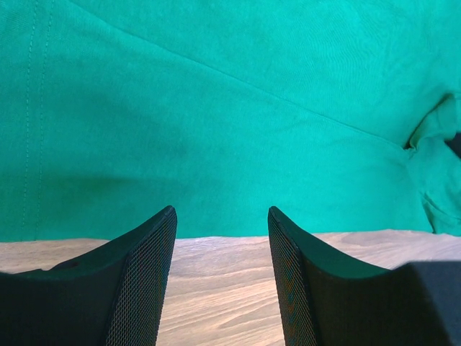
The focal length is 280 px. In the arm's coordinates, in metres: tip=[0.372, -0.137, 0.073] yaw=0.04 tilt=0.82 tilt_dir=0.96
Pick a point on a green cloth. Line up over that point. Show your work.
Green cloth: at (223, 111)
Where the gripper would land: (179, 186)
Gap right in the image: about 0.035 m
Gap up in the image: about 0.050 m
Image right, in the arm's axes = (cos(yaw), sin(yaw)) = (cos(0.04), sin(0.04)) = (0.999, 0.040)
Image up, in the arm's axes = (-sin(yaw), cos(yaw)) = (-0.040, 0.999)
Move = gap right * image right + gap up * image up = 0.035 * (0.999, 0.040) + 0.050 * (-0.040, 0.999) = (0.033, 0.051) m
Target = tip + move = (0.372, -0.137) + (0.033, 0.051) = (0.405, -0.086) m
Length of the move = sqrt(0.033^2 + 0.051^2) = 0.061 m
Lined up before the move (within 0.02 m)? 0.061 >= 0.02, so no
